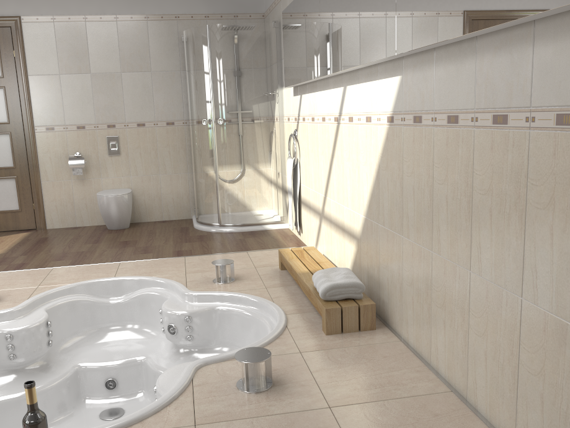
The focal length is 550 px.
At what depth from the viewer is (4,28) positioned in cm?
539

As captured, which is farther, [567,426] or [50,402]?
[50,402]

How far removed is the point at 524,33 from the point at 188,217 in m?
4.80

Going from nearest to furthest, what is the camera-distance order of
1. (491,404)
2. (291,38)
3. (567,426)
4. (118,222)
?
1. (567,426)
2. (491,404)
3. (291,38)
4. (118,222)

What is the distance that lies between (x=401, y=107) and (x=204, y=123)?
2.95 m

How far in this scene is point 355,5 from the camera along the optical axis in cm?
274

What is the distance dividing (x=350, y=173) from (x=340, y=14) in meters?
0.89

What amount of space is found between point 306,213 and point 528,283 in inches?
116

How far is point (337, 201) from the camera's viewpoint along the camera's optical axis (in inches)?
141

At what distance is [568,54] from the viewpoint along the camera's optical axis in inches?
56.0

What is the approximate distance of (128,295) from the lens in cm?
379

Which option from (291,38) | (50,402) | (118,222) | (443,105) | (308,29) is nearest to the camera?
(443,105)

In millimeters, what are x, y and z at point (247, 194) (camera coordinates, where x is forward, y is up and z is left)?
(5227, 188, 354)

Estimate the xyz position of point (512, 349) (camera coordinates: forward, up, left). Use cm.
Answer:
(175, -43, -72)

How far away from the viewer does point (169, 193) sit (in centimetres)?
594

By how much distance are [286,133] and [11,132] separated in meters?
2.83

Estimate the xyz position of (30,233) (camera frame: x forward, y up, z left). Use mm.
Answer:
(5575, -197, 2602)

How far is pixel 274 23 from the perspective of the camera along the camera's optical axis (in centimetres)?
501

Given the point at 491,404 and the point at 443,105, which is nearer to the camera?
the point at 491,404

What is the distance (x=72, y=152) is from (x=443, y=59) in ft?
15.0

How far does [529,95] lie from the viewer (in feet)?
5.20

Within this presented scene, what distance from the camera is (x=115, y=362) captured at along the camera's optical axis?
3.42 meters

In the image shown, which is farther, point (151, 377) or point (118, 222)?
point (118, 222)
